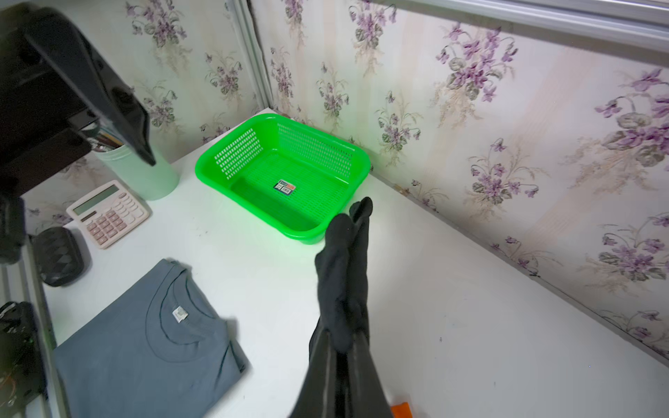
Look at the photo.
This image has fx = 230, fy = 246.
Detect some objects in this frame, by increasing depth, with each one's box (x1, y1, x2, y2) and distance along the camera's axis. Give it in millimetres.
1. gray folded t-shirt: [54, 260, 246, 418]; 411 mm
2. pink calculator: [67, 180, 149, 249]; 576 mm
3. green pen holder: [92, 145, 179, 201]; 593 mm
4. green plastic basket: [195, 114, 370, 243]; 645 mm

